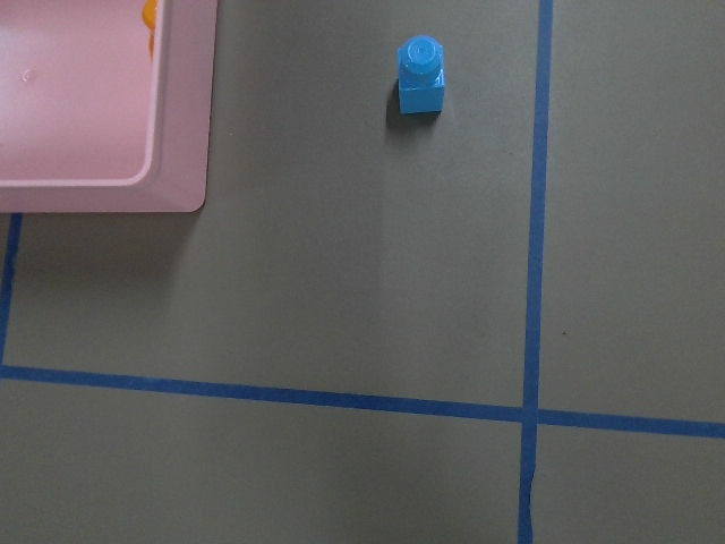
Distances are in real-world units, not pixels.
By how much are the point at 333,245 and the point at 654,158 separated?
0.774 feet

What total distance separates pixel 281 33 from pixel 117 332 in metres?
0.261

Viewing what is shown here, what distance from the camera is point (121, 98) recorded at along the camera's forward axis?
1.353 ft

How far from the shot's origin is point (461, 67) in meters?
0.393

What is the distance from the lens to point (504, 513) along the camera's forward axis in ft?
1.139

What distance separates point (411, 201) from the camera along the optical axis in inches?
15.04

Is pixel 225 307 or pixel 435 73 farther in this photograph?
pixel 225 307

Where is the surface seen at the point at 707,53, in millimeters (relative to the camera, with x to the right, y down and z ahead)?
(249, -157, 377)

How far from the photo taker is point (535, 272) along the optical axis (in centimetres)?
36.7

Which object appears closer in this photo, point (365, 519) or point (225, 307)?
point (365, 519)

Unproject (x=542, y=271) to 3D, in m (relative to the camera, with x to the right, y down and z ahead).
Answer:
(0.125, 0.001, 0.367)

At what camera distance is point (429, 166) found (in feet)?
1.261

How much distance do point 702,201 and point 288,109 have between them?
305mm

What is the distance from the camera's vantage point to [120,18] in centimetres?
42.2

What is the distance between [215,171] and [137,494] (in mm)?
240

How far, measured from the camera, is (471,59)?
39.3 cm

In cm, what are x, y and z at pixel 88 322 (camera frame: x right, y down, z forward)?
(-20.5, 3.9, 39.1)

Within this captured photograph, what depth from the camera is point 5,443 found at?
1.259 feet

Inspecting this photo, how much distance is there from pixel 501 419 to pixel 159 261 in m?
0.272

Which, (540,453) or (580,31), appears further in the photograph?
(580,31)

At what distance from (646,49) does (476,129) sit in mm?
137
